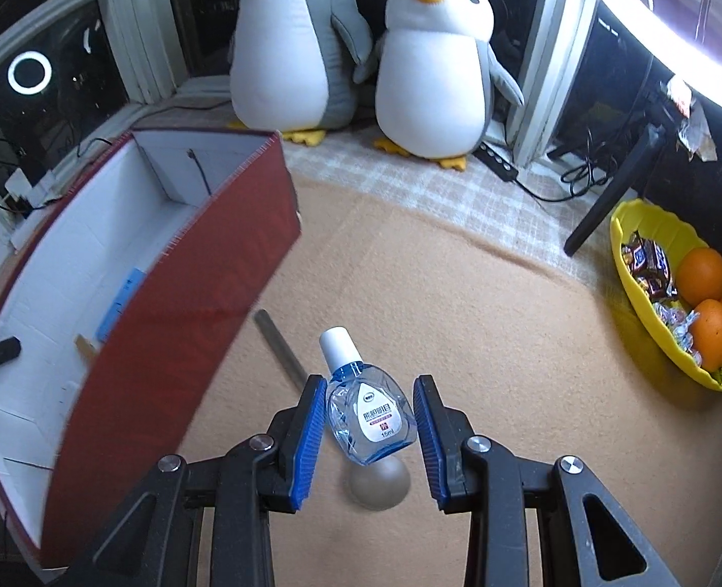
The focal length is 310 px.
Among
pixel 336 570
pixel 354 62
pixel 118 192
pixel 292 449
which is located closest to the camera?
pixel 292 449

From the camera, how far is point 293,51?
25.3cm

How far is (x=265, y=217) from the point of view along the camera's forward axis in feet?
0.668

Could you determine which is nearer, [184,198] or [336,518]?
[336,518]

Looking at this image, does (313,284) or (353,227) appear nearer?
(313,284)

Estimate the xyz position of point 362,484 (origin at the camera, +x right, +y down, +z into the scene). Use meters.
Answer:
(0.000, 0.114, 0.163)

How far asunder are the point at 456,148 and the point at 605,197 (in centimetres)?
15.9

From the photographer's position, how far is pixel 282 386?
0.200 m

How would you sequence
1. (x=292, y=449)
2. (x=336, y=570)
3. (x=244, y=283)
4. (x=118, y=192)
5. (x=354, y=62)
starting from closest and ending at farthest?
(x=292, y=449)
(x=336, y=570)
(x=244, y=283)
(x=118, y=192)
(x=354, y=62)

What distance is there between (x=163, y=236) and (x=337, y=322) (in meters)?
0.206

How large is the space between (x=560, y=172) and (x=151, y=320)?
1.424 feet

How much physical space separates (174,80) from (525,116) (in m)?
0.669

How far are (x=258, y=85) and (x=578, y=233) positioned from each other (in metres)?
0.371

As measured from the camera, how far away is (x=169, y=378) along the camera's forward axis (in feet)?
0.514

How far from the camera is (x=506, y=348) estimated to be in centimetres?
21.1

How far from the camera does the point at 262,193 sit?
0.617 feet

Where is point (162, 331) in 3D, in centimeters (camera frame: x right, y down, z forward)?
(-10.7, 2.0, 14.3)

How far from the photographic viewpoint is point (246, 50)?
26.1 cm

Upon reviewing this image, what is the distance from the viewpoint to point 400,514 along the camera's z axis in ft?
0.513

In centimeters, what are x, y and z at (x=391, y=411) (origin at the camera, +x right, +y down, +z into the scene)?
(1.1, 4.4, 11.2)

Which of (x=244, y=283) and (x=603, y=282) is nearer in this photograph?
(x=244, y=283)

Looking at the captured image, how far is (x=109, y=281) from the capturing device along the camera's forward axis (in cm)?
24.4

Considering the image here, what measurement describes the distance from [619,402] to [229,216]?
0.318 m
